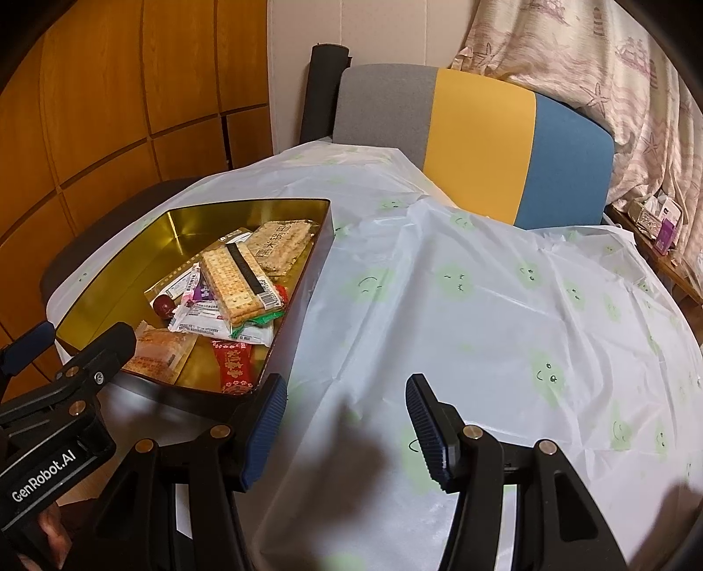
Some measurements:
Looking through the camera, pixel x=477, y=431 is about 7 centimeters away.
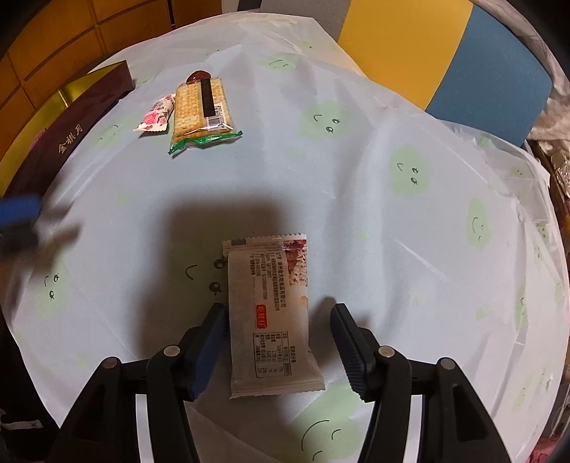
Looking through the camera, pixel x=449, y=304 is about 13 centimeters away.
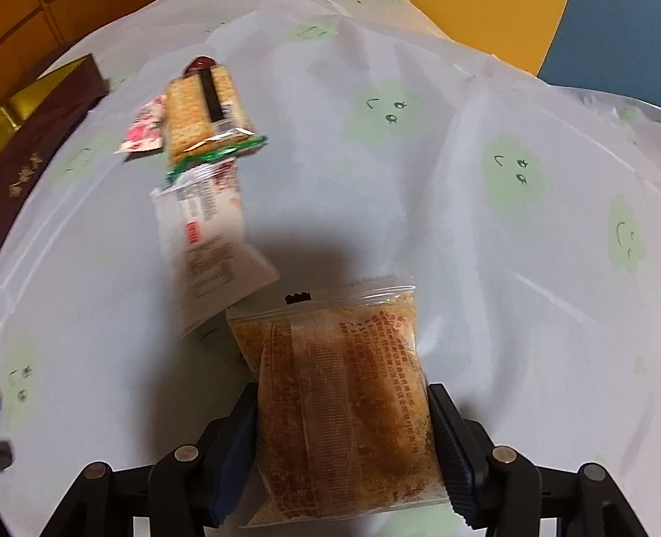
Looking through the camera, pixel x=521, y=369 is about 13 centimeters away.
